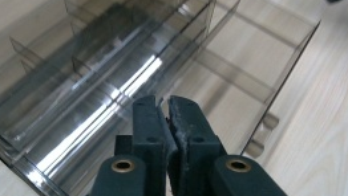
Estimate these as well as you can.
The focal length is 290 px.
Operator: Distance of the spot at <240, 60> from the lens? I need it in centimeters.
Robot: 34.2 cm
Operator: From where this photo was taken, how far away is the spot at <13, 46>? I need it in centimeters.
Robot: 25.4 cm
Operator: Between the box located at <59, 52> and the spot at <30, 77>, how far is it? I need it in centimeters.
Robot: 4.2 cm
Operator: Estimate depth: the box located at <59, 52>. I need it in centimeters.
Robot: 30.5 cm
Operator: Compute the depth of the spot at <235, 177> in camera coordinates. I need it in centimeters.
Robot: 6.9 cm
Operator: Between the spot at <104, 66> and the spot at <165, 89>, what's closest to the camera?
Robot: the spot at <104, 66>
